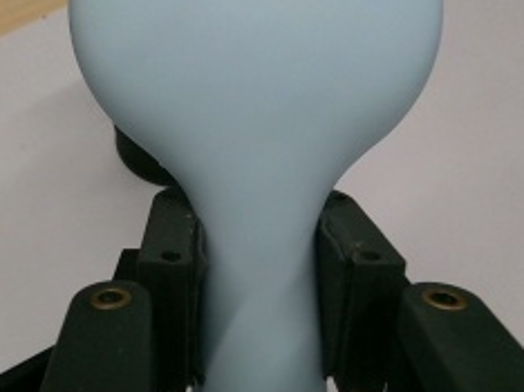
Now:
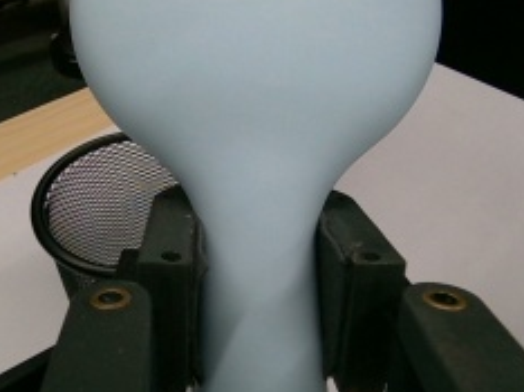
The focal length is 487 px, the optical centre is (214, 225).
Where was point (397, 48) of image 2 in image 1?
moved
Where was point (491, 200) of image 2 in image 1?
[503, 45]
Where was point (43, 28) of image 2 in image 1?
out of view
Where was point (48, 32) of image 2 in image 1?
out of view
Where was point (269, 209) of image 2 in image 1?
moved
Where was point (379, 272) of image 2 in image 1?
on the gripper
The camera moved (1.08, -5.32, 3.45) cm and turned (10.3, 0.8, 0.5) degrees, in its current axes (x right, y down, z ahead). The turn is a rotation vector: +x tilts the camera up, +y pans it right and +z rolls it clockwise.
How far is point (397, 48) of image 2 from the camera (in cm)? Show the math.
Same point in image 1: it moved, so can't triangulate
Depth: about 8.1 cm
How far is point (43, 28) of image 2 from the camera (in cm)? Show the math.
Same point in image 1: out of view, so can't triangulate
Depth: about 187.2 cm
